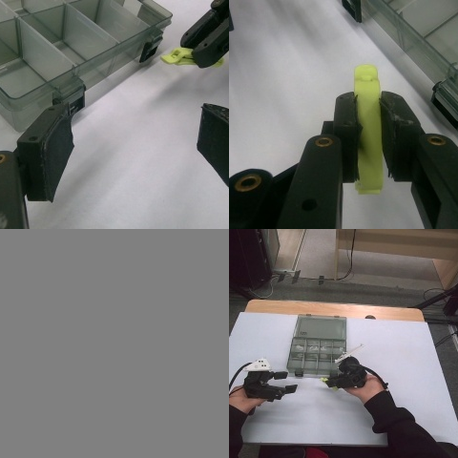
Judging from the image, how far is the small flat clip seen at <367, 95> from the surface at <303, 145> in millimetres? Number only. Answer: 89
Is the surface at <241, 48> farther from the camera than the small flat clip seen at <367, 95>? Answer: yes
How far does the camera sit from the surface at <422, 16> in millimetres? Number only. Answer: 133
Along the viewing direction, how far away is the surface at <235, 34> in millimetres? Number only. Answer: 240
Work out how far the surface at <433, 53> is from the camera's viewpoint. Give it in millimetres. Number only. Answer: 108
From where this photo was taken, how far away is the surface at <303, 145> in millimetres? Number only. Answer: 165
Report the depth value at the surface at <448, 16>. Give it in millimetres. Number only. Answer: 147
Give me the depth of the surface at <320, 87>. Give it in millimetres. Number only. Answer: 175
